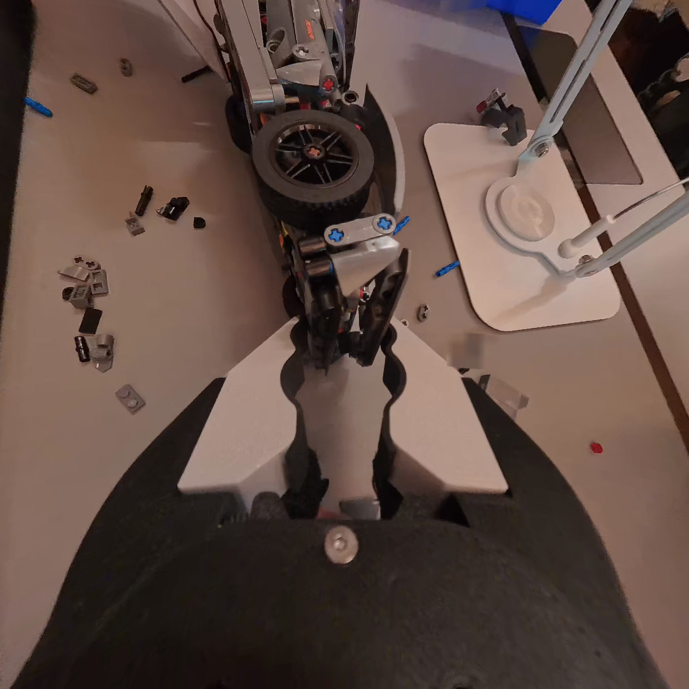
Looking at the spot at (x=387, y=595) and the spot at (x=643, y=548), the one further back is the spot at (x=643, y=548).
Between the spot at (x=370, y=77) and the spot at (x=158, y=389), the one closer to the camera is the spot at (x=158, y=389).
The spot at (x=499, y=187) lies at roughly twenty-nine centimetres from the camera.
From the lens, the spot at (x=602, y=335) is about twenty-seven centimetres away.
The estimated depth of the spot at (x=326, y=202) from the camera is nine centimetres.
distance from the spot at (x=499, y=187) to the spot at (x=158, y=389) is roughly thirty-four centimetres
